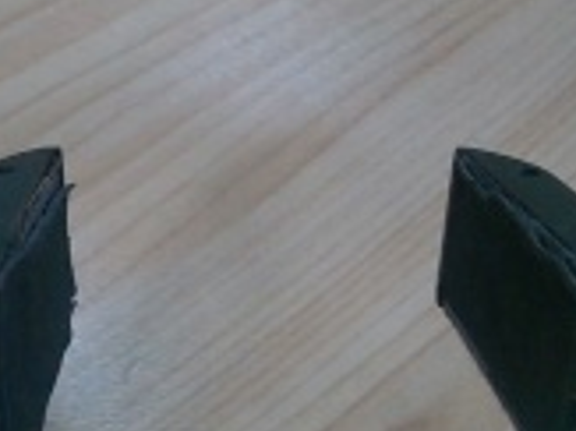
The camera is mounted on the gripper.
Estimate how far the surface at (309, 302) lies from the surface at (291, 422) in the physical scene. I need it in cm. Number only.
2.5
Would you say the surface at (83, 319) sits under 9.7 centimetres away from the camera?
No.
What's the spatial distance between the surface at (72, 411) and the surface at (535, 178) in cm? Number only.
8.3
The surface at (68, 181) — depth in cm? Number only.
14.9
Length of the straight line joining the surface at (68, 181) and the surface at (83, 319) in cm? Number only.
2.9
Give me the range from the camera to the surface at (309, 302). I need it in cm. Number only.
15.4
